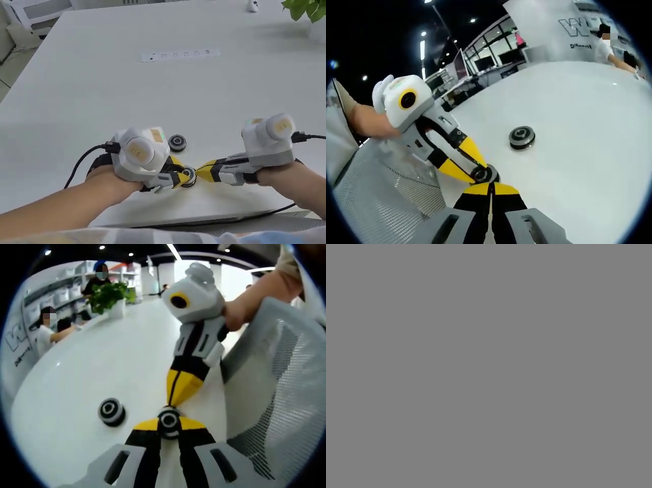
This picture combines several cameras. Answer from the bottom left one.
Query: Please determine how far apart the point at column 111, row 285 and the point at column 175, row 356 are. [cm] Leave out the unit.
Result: 71.5
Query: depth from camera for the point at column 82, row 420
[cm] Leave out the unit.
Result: 13.3
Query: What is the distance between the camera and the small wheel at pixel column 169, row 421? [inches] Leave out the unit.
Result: 4.8
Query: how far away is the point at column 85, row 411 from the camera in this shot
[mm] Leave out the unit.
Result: 148
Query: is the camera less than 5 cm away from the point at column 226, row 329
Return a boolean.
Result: false
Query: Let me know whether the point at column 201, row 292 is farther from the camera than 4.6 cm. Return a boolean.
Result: true
